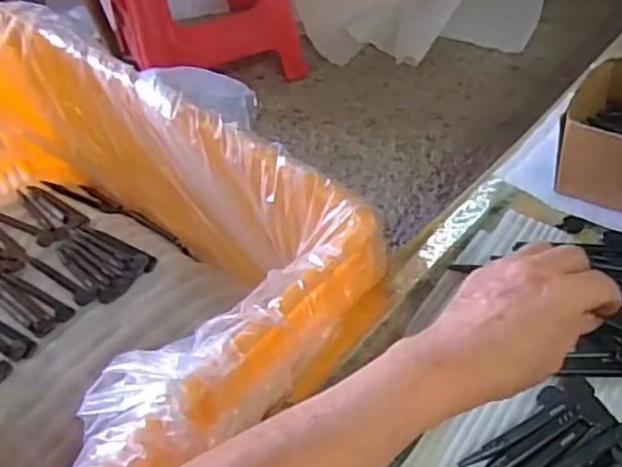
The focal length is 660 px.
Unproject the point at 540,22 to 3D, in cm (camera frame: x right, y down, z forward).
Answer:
(57.3, -51.8, 158.5)

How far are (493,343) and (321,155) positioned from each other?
1.062 m

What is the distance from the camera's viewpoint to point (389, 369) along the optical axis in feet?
1.041

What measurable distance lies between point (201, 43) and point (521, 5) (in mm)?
784

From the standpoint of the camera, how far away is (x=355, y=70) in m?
1.526

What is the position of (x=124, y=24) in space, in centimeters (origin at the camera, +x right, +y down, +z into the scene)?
(-37.1, -43.0, 148.1)

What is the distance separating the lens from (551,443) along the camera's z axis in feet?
1.157

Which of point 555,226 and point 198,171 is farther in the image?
point 198,171

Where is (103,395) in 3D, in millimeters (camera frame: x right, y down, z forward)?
(-118, 96, 407)

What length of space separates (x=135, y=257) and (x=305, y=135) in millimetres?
762

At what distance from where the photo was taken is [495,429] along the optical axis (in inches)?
14.91

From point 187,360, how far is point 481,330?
0.180m

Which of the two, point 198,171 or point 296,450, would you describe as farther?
point 198,171

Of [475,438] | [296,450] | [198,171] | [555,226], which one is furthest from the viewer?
[198,171]

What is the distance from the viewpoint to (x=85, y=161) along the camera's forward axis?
28.17 inches

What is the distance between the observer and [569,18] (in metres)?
1.568

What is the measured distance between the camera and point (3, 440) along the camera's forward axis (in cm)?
56.6

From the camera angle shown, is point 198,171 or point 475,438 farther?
point 198,171

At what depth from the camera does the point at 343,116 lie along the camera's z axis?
1.449 m

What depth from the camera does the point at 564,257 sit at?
34.4 centimetres

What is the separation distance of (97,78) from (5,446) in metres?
0.312

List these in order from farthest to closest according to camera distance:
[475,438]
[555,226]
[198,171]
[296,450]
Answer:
1. [198,171]
2. [555,226]
3. [475,438]
4. [296,450]

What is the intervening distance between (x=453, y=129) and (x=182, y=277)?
88.0 cm
